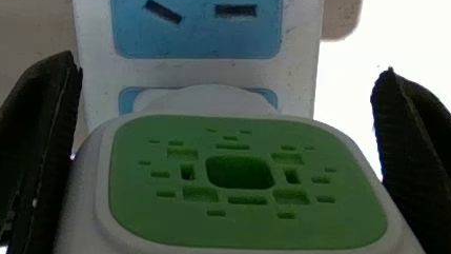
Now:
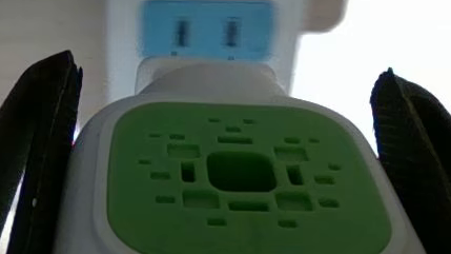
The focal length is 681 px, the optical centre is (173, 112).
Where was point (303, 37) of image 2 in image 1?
hidden
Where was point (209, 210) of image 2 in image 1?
on the gripper
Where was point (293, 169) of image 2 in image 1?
on the gripper
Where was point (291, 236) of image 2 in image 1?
on the gripper
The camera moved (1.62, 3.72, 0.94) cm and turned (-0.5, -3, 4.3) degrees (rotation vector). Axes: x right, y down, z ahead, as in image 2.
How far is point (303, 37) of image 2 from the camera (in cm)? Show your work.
In image 1: hidden, so can't triangulate
Estimated depth ≈ 21.4 cm
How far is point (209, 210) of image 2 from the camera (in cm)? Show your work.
In image 1: it moves with the camera, so can't triangulate
Estimated depth ≈ 7.9 cm
